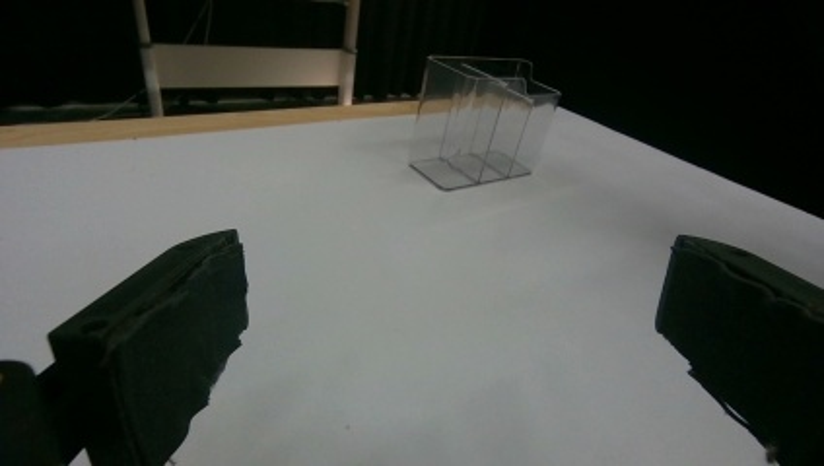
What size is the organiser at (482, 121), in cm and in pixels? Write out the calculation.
Real size: about 12.7 cm
Edge pixels: (473, 185), (497, 59)
Size in pixels = sqrt((497 - 473)^2 + (185 - 59)^2) = 128 px
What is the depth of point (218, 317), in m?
0.08
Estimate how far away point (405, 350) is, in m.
0.22
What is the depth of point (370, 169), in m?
0.39
